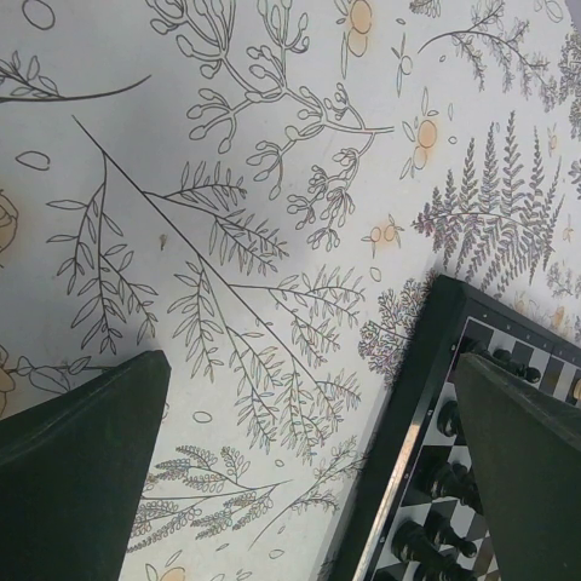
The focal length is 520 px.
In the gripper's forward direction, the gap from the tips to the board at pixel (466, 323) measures 0.065 m.
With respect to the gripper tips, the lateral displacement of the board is 0.072 m right.
